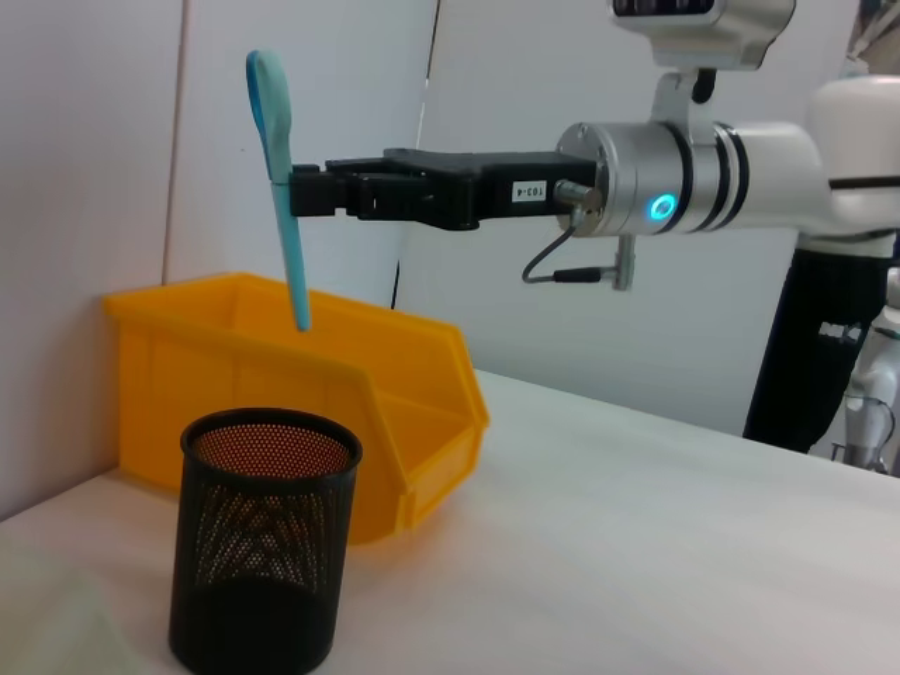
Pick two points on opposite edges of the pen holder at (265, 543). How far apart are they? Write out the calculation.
Actual span ≈ 7.7 cm
Edges: (175, 537), (347, 548)
Span in the image = √((347 − 175)² + (548 − 537)²) = 172 px
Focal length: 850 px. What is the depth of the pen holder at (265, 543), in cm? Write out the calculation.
Depth = focal length × actual span / span in the image = 850 × 7.7 / 172 = 38.1 cm
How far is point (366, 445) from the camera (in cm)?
48.0
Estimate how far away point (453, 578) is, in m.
0.51
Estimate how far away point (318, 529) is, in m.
0.38
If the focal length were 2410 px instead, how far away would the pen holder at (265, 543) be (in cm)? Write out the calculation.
Depth = focal length × actual span / span in the image = 2410 × 7.7 / 172 = 107.9 cm
